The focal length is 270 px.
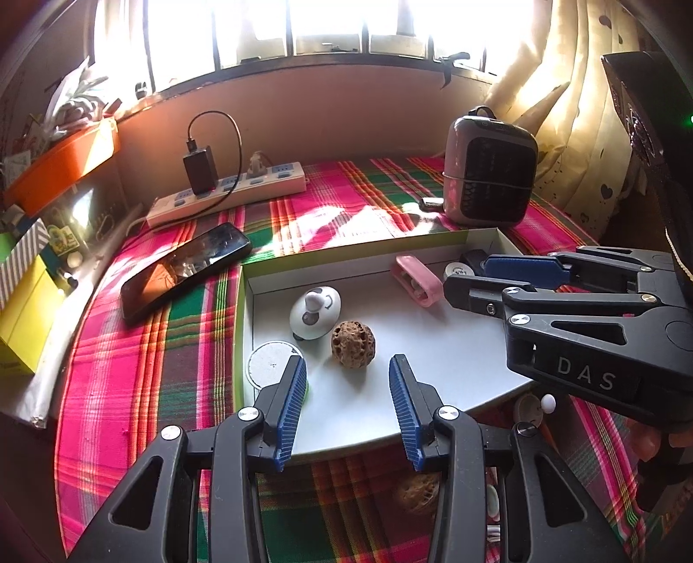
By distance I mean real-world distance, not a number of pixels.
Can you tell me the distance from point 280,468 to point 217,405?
0.117 m

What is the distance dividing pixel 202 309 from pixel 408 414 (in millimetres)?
203

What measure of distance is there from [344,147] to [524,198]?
1.168ft

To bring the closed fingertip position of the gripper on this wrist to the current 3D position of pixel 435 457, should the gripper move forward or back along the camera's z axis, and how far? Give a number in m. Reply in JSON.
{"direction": "back", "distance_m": 0.066}

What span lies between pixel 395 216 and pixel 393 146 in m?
0.282

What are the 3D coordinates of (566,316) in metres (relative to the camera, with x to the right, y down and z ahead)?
(0.072, 0.007, 0.065)

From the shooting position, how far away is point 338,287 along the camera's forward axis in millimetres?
227

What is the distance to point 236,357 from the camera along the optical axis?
0.146 meters

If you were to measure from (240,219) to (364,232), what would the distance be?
16.9 cm

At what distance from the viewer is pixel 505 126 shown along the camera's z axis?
0.209 metres

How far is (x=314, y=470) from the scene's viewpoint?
13.0 centimetres

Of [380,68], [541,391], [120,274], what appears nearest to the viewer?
[541,391]

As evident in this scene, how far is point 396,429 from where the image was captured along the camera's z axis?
145 millimetres

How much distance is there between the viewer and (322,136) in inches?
17.75

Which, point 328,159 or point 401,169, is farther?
point 328,159

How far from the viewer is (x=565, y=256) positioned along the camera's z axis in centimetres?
11.4

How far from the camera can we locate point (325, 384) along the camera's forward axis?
0.168 m

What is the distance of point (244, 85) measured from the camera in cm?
34.8

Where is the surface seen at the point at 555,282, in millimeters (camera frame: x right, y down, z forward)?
(117, -7, 115)

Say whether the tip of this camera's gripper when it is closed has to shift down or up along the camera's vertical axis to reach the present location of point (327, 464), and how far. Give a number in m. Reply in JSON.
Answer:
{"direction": "down", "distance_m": 0.064}

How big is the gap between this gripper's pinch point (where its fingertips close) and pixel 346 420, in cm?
4.7

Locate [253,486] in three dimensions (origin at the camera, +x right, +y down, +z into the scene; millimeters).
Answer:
(-25, 52, 55)

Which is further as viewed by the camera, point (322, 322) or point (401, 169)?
point (401, 169)

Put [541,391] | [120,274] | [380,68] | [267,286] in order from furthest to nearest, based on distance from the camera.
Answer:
[380,68] > [120,274] > [267,286] > [541,391]

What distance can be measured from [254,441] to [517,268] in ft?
0.525

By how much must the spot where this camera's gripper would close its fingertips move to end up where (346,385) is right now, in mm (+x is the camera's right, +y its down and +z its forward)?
(0, 24, 36)

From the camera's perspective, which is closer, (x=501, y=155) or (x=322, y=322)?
(x=322, y=322)
